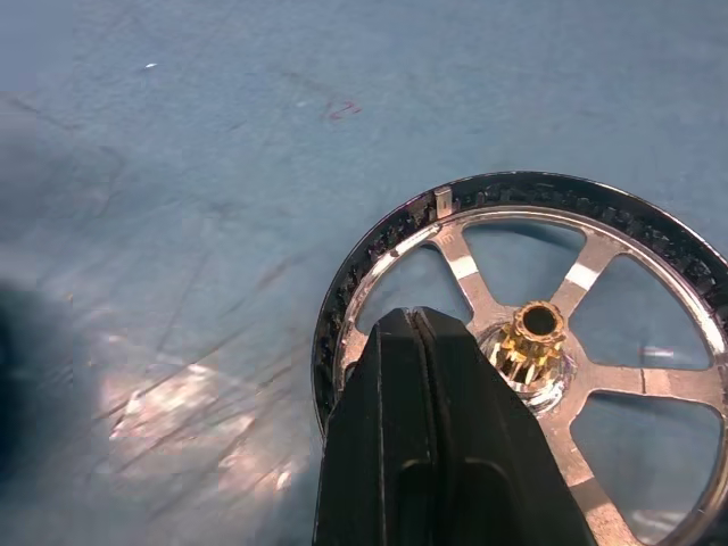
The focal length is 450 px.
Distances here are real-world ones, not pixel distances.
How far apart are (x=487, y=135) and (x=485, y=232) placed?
0.045 meters

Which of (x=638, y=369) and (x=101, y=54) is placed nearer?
(x=638, y=369)

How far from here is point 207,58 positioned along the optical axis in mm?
177

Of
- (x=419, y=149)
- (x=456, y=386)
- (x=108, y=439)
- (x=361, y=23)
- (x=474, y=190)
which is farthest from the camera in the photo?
(x=361, y=23)

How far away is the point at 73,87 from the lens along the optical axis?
16.9 cm

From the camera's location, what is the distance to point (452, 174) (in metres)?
0.155

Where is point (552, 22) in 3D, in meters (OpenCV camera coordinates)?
(0.082, -0.106, 0.188)

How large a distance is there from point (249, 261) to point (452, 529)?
0.094m

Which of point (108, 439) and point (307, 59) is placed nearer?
point (108, 439)

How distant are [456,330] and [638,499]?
0.066 meters

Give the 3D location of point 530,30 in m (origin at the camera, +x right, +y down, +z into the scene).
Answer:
(0.072, -0.101, 0.186)

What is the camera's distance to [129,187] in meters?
0.147

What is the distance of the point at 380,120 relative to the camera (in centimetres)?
16.4

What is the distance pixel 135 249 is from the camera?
0.135 metres

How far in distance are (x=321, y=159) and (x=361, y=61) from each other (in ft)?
0.166

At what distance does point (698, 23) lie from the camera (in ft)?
0.623

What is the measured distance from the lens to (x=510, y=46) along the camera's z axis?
0.181m

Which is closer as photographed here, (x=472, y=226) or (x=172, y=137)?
(x=472, y=226)

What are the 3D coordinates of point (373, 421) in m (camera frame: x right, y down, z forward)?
(0.002, 0.021, 0.063)

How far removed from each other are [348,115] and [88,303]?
0.106 metres

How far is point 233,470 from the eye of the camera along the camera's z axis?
0.355ft

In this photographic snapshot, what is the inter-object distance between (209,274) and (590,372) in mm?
107

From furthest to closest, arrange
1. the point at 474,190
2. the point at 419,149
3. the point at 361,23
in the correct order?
the point at 361,23 > the point at 419,149 > the point at 474,190
